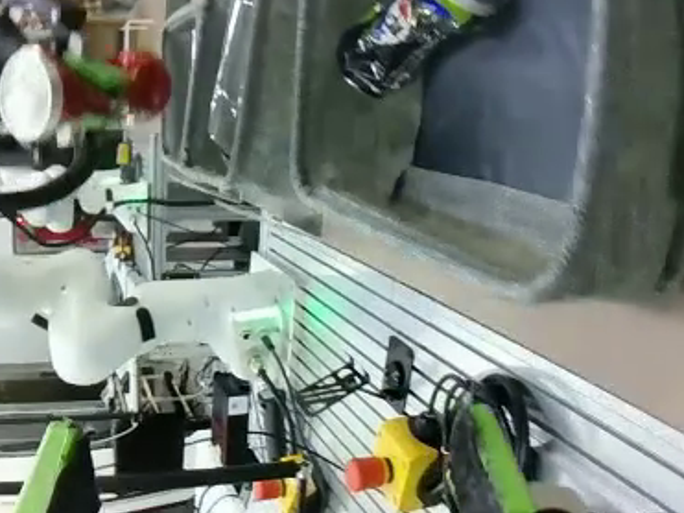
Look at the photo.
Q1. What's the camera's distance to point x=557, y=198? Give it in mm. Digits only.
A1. 344

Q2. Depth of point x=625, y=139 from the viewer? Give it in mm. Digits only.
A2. 228

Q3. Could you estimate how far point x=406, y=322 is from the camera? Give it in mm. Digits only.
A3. 773

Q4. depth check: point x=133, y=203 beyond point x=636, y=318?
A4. Yes

